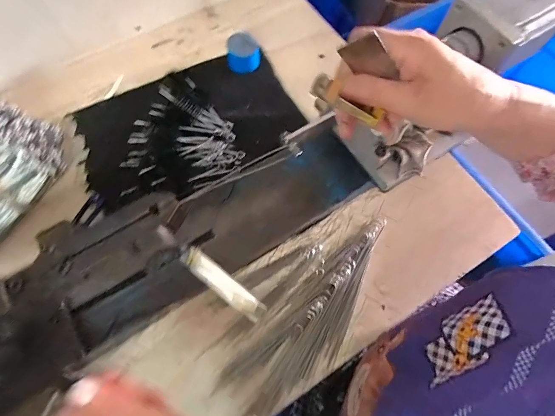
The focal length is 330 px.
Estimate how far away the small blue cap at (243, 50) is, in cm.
53.5
